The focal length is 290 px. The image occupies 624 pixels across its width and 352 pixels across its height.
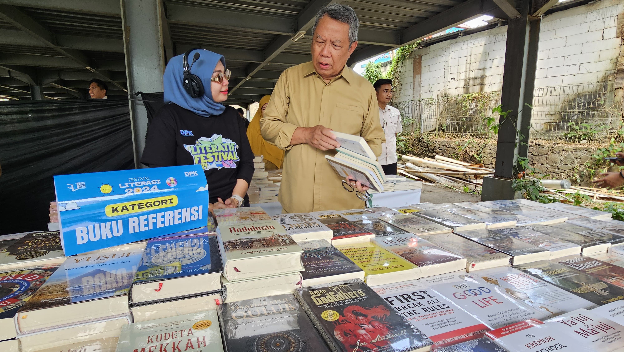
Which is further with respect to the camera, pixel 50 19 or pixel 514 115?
pixel 50 19

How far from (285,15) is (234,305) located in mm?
5208

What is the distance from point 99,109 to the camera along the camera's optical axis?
12.5 feet

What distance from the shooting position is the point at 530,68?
396 cm

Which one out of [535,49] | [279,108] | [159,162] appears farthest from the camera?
[535,49]

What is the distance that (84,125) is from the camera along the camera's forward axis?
3820 millimetres

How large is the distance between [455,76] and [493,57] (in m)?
1.31

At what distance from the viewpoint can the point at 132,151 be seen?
4023 millimetres

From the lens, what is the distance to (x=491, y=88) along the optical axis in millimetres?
9070

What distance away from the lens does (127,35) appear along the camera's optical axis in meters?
3.04

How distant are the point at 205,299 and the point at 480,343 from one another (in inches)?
25.5

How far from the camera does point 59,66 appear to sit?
762 cm

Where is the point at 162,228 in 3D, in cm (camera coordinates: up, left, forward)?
(-19, 52, 103)

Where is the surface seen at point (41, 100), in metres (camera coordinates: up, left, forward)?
(1.05, 3.75, 4.06)

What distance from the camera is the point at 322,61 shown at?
66.5 inches

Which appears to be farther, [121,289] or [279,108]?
[279,108]

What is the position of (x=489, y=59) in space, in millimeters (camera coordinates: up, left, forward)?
(3603, -5490, 9023)

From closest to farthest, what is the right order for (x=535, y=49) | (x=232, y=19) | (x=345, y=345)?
(x=345, y=345)
(x=535, y=49)
(x=232, y=19)

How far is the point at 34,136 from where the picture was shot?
3678 mm

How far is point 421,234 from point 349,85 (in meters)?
1.05

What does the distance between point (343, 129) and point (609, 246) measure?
1.38m

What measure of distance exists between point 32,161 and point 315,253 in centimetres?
447

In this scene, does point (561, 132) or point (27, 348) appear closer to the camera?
point (27, 348)
